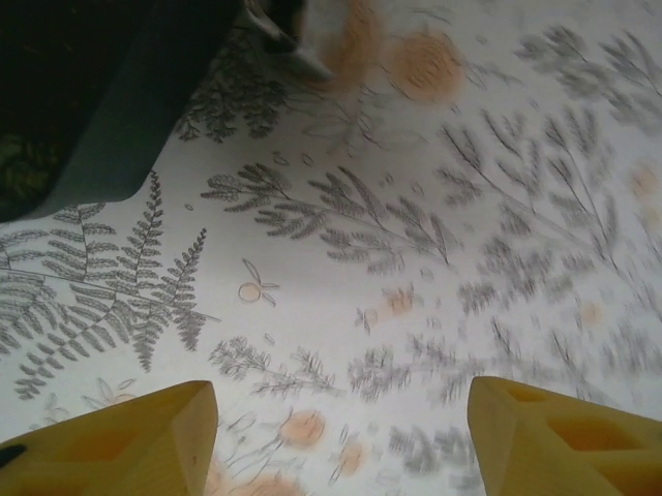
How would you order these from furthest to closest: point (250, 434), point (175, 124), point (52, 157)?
point (250, 434) > point (175, 124) > point (52, 157)

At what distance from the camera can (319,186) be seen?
16.2 cm

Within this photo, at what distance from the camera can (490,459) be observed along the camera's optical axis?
0.08m

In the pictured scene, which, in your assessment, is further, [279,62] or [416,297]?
[416,297]

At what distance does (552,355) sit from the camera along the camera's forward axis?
19.3 cm

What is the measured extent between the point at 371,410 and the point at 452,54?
6.15 inches

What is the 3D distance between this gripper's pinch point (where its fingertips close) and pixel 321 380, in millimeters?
83

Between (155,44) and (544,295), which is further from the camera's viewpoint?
(544,295)

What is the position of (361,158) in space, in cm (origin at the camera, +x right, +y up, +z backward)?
(1.1, 3.6, -16.3)

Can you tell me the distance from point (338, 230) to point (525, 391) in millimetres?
99

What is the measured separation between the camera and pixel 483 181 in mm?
174

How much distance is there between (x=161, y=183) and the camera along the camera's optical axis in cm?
15.1

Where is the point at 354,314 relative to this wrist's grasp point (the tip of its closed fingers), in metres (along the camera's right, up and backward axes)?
(0.007, 0.006, -0.078)

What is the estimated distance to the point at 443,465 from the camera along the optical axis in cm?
19.0

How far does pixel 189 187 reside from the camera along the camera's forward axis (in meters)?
0.15

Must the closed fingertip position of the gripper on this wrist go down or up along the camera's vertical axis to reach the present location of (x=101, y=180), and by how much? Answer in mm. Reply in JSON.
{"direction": "up", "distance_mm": 52}

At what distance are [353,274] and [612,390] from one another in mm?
150

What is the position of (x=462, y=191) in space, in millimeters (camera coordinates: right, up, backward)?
(55, 25, -173)

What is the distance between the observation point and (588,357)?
19.6cm

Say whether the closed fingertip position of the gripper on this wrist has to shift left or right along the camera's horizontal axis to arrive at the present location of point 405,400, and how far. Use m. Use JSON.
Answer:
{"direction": "right", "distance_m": 0.030}

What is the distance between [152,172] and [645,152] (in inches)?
8.58

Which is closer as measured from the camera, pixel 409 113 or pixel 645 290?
pixel 409 113

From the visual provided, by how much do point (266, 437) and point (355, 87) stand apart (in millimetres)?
150

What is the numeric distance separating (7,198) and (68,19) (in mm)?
36

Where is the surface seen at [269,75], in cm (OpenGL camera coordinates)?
(-2.5, 6.6, -15.3)

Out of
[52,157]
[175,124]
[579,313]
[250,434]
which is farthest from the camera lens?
[579,313]

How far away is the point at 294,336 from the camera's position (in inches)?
6.62
